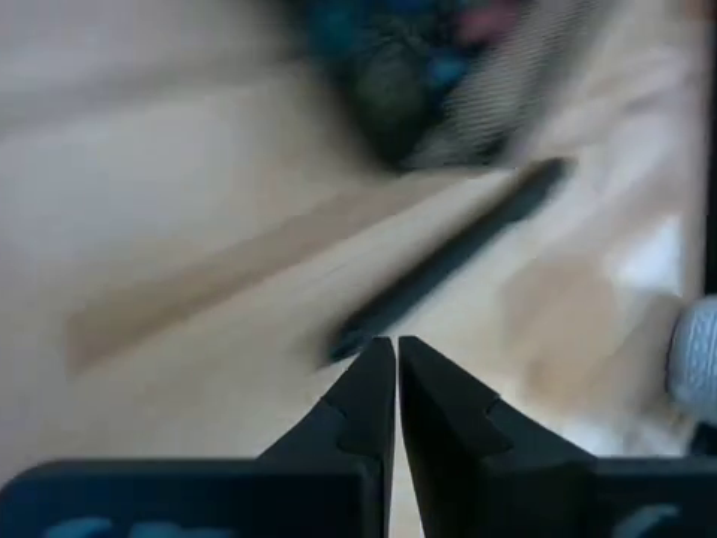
distance camera the spot at (614,84)
I need it in centimetres. Digits only.
Answer:
24.7
How much distance separates the camera from the spot at (357,262)? I need it in centimetres. Digits only.
Answer:
13.4
how far away is the spot at (514,254) from the camera in this shot
I need it in centimetres. Digits only.
Answer:
19.6
How do the spot at (644,329) and the spot at (102,331) compare, which is closer to the camera?
Answer:
spot at (102,331)
Please compare the spot at (490,205) and the spot at (698,377) and say which is nearer to the camera.
Answer:
spot at (490,205)
dist the spot at (698,377) to the spot at (644,329)? I need it in centimetres. Digits only.
Answer:
4.6
What's the straight distance from the spot at (357,262) over to the spot at (102,331)? I need it in centimetres. Digits only.
Answer:
6.7
